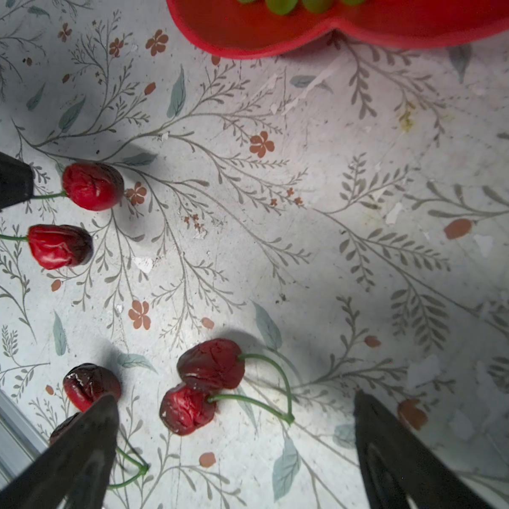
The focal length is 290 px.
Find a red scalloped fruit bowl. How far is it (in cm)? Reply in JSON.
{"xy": [237, 30], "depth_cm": 13.1}
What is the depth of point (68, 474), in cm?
6.5
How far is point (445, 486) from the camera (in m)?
0.060
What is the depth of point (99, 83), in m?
0.207
